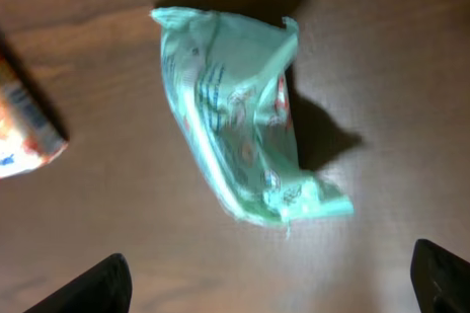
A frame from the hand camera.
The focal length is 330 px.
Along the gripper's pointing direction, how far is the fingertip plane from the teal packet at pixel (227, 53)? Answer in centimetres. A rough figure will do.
6
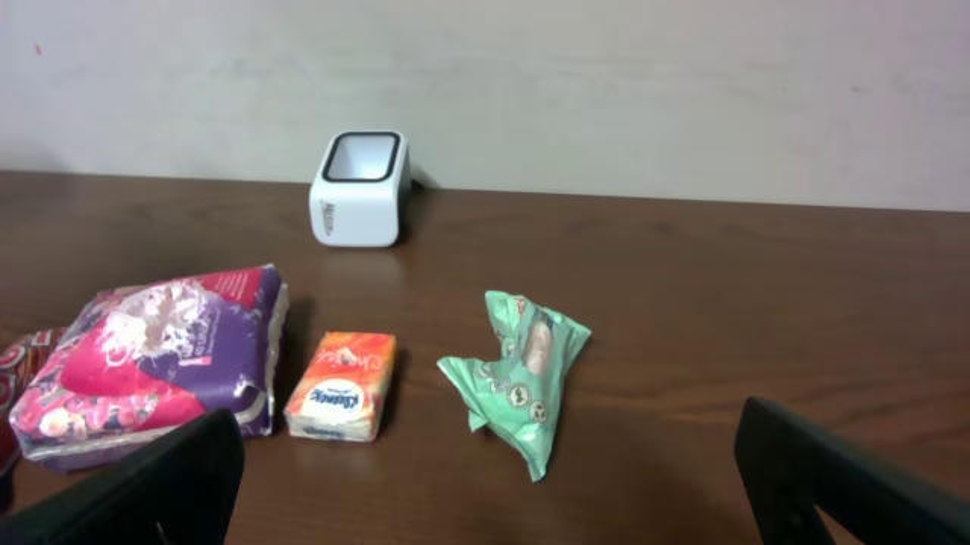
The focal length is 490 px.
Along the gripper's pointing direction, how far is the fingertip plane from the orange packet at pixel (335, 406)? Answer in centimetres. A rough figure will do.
15
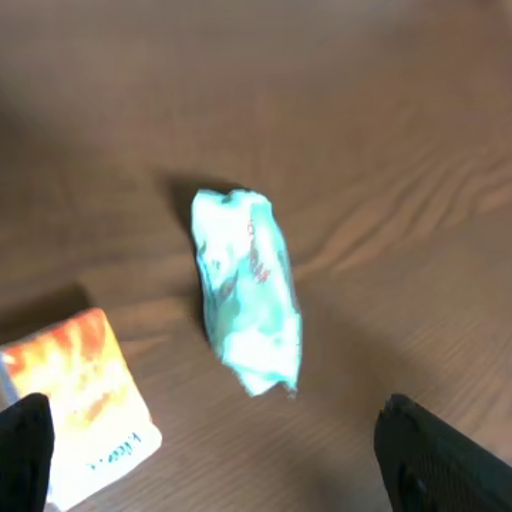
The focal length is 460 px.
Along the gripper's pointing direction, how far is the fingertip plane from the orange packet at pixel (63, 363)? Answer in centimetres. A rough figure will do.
9
